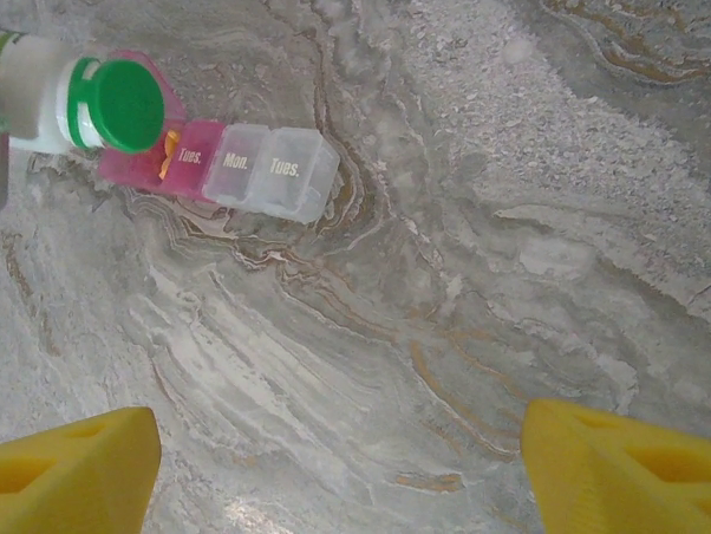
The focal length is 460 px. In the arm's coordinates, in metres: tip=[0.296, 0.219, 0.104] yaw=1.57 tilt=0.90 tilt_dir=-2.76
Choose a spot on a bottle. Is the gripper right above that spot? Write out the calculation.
Bottle: pixel (38, 85)
Going straight down, the gripper lands at: (442, 426)
Gap right in the picture ≈ -0.131 m
Gap up in the picture ≈ 0.133 m
Picture right, in the arm's axes = (cos(yaw), sin(yaw)) = (cos(1.57), sin(1.57)) = (0.001, 1.000)
Picture up, in the arm's axes = (-sin(yaw), cos(yaw)) = (-1.000, 0.001)
Move = gap right * picture right + gap up * picture up = -0.131 * (0.001, 1.000) + 0.133 * (-1.000, 0.001) = (-0.133, -0.131) m
New position = tip + move = (0.296, 0.219) + (-0.133, -0.131) = (0.163, 0.088) m
Distance to move = sqrt((-0.133)^2 + (-0.131)^2) = 0.187 m
Lined up (within 0.02 m)? 0.187 >= 0.02, so no
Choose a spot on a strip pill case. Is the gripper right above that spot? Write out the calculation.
Strip pill case: pixel (233, 170)
Going straight down, the gripper lands at: (442, 426)
Gap right in the picture ≈ -0.080 m
Gap up in the picture ≈ 0.113 m
Picture right, in the arm's axes = (cos(yaw), sin(yaw)) = (cos(1.57), sin(1.57)) = (0.001, 1.000)
Picture up, in the arm's axes = (-sin(yaw), cos(yaw)) = (-1.000, 0.001)
Move = gap right * picture right + gap up * picture up = -0.080 * (0.001, 1.000) + 0.113 * (-1.000, 0.001) = (-0.113, -0.080) m
New position = tip + move = (0.296, 0.219) + (-0.113, -0.080) = (0.183, 0.139) m
Distance to move = sqrt((-0.113)^2 + (-0.080)^2) = 0.138 m
Lined up (within 0.02 m)? 0.138 >= 0.02, so no
